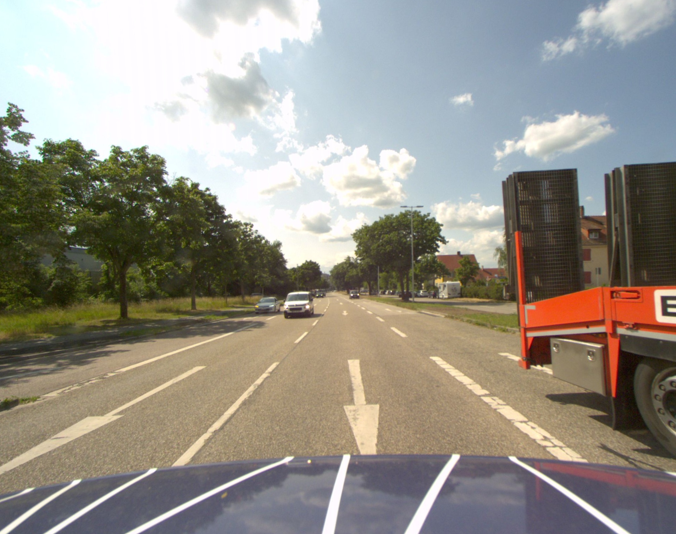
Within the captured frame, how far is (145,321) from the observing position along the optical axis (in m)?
21.9

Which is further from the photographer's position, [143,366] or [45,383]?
[143,366]

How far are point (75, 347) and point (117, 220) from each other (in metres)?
7.93

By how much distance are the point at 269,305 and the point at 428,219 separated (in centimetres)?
2066

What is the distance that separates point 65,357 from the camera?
34.0 feet

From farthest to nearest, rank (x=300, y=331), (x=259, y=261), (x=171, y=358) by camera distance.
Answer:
(x=259, y=261)
(x=300, y=331)
(x=171, y=358)

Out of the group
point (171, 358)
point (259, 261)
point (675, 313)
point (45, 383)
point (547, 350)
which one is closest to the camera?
point (547, 350)

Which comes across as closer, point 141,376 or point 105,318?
point 141,376

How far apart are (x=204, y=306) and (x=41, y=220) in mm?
22095

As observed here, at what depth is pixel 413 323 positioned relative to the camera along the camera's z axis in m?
15.3

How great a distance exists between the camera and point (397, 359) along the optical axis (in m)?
7.77

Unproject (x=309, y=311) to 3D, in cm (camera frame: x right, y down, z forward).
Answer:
(-183, 305, 2141)

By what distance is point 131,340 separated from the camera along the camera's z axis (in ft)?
43.2

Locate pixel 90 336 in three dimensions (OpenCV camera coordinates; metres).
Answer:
(-11.09, 3.18, 14.67)

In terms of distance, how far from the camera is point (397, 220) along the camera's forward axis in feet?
118

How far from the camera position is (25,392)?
6254 millimetres

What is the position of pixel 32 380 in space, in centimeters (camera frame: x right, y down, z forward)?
(-684, 257, 727)

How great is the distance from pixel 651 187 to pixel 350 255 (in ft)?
237

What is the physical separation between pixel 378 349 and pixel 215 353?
491cm

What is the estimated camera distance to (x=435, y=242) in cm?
3341

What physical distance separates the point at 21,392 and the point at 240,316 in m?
20.6

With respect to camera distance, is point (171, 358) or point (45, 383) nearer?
point (45, 383)

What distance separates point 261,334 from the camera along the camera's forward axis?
14252 mm
